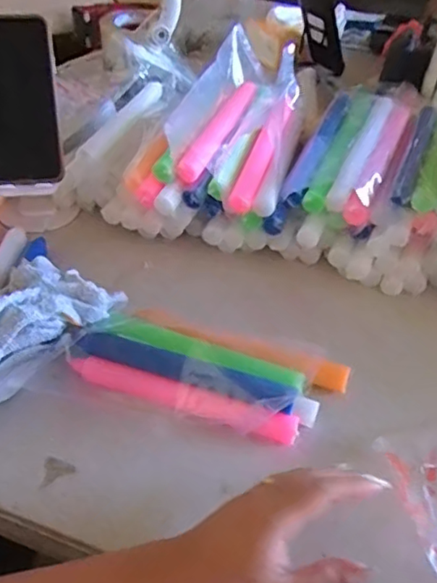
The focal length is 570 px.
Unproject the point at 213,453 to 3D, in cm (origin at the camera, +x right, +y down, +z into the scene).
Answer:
(-0.4, 13.0, 44.4)

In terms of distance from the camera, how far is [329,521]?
0.408 m

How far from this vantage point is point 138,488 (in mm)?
427

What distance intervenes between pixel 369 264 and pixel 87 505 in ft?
1.193

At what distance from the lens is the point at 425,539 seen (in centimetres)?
37.8

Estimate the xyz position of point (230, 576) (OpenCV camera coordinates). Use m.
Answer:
(0.007, 0.164, 0.308)

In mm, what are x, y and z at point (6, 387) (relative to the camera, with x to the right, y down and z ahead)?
(-178, 82, 471)

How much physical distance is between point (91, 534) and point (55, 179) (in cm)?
38.4

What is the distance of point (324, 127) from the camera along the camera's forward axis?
0.691 meters

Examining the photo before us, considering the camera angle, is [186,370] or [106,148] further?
[106,148]

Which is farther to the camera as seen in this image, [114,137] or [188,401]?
[114,137]

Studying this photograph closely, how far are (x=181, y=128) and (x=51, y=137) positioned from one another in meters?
0.138

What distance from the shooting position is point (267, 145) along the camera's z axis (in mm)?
662

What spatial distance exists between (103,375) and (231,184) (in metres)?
0.243

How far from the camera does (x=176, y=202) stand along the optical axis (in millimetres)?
596

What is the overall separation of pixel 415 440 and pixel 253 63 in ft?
1.684

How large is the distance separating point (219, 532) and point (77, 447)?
0.539 ft

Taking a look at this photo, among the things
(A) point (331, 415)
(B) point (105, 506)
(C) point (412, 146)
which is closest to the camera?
(B) point (105, 506)

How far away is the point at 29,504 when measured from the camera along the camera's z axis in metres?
0.412

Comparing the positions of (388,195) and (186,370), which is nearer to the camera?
(186,370)

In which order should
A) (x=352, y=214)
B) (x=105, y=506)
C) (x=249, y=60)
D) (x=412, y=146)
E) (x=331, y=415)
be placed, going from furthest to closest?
1. (x=249, y=60)
2. (x=412, y=146)
3. (x=352, y=214)
4. (x=331, y=415)
5. (x=105, y=506)

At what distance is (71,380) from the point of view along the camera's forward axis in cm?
48.1

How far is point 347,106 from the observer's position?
72.5 centimetres
